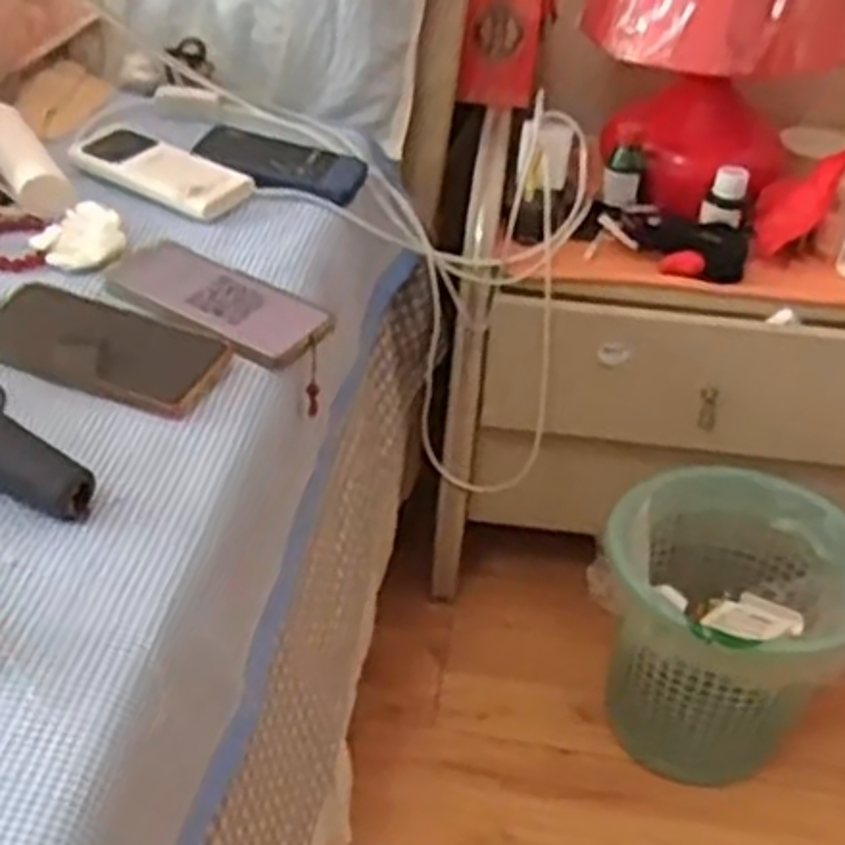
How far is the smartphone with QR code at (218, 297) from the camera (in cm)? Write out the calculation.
Edges: (122, 258), (313, 347)
Real span ≈ 14.9 cm
Span in the image = √((313 - 122)² + (347 - 258)²) = 211 px
Focal length ≈ 1130 px
Distance from the camera = focal length · real span / span in the image = 1130 · 14.9 / 211 = 79.8 cm
